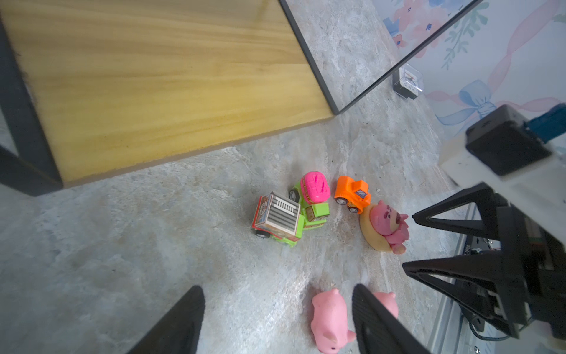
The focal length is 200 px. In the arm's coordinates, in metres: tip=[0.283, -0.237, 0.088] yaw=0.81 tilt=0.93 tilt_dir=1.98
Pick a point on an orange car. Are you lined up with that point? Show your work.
Orange car: pixel (352, 194)
Going straight down, the gripper lands at: (230, 282)
Error right in the picture ≈ 0.132 m
Error up in the picture ≈ 0.082 m
Picture right, in the arm's axes = (cos(yaw), sin(yaw)) = (cos(0.81), sin(0.81)) = (0.689, 0.724)
Picture up, in the arm's axes = (-sin(yaw), cos(yaw)) = (-0.724, 0.689)
Move = error right · picture right + error up · picture up = 0.132 · (0.689, 0.724) + 0.082 · (-0.724, 0.689) = (0.032, 0.152) m
Target = tip + move = (0.283, -0.237) + (0.032, 0.152) = (0.315, -0.085) m
Length of the move = √(0.032² + 0.152²) = 0.155 m
Lined up (within 0.02 m)? 0.155 ≥ 0.02, so no
